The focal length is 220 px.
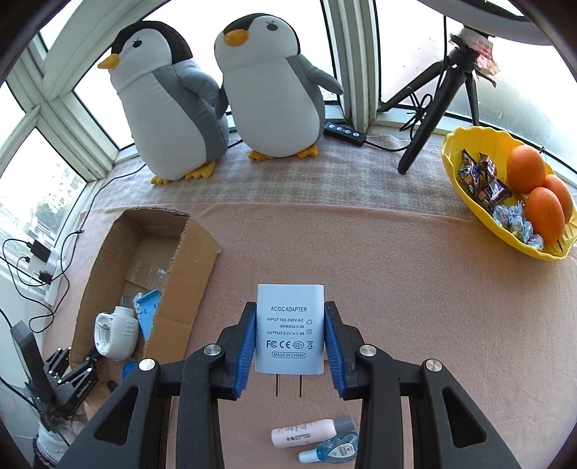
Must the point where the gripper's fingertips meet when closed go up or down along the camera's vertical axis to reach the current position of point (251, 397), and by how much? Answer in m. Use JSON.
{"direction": "down", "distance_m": 0.102}

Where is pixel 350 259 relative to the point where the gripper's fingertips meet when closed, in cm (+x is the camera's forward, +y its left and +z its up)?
(8.8, -5.9, 2.8)

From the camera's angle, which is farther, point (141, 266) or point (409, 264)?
point (141, 266)

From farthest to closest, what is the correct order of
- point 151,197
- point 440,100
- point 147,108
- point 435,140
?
point 151,197 → point 435,140 → point 147,108 → point 440,100

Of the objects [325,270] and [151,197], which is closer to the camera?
[325,270]

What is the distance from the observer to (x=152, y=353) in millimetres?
155

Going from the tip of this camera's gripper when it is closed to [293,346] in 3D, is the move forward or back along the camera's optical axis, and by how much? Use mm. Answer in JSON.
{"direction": "back", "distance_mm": 31}

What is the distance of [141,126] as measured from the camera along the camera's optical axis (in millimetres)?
247

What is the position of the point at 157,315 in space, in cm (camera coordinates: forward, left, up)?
(16.2, 11.4, -5.5)

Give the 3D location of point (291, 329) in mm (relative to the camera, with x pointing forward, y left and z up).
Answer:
(100, -1, -37)

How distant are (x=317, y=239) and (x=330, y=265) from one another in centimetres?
3.3

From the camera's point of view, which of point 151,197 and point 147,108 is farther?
point 151,197

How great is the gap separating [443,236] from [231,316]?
0.243 m

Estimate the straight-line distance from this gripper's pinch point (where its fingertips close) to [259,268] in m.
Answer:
0.112

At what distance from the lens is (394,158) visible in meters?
0.262

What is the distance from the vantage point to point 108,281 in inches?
9.55

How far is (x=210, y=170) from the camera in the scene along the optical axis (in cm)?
32.8

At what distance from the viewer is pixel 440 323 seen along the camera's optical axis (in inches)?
6.61

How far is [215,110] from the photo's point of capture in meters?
0.270

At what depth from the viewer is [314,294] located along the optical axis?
0.105 m

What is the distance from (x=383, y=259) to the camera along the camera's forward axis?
209mm

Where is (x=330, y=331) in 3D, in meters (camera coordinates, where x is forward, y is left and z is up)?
(0.089, -0.018, -0.034)

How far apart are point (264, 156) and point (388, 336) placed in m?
0.285

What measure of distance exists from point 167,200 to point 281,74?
0.267 meters

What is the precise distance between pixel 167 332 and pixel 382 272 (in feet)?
0.697

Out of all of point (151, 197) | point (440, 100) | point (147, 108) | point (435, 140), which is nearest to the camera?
point (440, 100)

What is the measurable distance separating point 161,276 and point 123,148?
531mm
